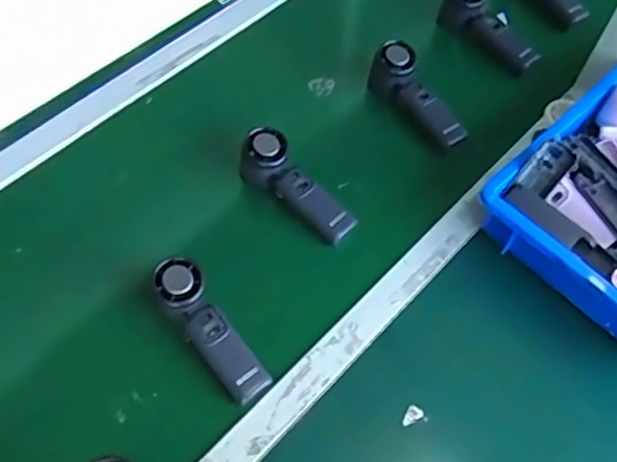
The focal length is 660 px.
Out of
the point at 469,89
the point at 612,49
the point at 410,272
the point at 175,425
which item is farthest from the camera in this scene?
the point at 469,89

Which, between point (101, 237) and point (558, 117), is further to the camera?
point (558, 117)

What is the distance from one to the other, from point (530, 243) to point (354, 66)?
1.836ft

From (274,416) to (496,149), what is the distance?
54.4cm

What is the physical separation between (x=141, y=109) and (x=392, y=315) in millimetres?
426

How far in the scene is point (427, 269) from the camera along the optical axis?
75.2 cm

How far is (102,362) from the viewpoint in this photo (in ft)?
2.218

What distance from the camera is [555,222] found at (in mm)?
719

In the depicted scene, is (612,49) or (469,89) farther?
(469,89)

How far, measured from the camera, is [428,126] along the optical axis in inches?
33.64

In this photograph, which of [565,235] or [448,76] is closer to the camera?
[565,235]

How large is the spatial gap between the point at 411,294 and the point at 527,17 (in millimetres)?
545

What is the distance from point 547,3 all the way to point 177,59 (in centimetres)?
55.8

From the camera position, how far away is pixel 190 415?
0.657m

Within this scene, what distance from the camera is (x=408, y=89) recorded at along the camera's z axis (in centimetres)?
85.4

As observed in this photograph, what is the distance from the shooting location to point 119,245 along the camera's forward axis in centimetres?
69.9

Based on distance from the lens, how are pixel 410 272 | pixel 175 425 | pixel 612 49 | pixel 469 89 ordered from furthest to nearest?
pixel 469 89, pixel 612 49, pixel 410 272, pixel 175 425

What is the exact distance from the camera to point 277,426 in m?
0.652

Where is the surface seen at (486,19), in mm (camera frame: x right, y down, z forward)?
(249, -296, 919)

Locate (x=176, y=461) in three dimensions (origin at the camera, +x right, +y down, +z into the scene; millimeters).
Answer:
(-128, 225, 641)

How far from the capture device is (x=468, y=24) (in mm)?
932

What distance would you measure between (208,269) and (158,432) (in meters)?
0.171

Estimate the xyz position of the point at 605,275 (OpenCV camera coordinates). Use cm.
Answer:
(30.8, 4.6, 68.0)
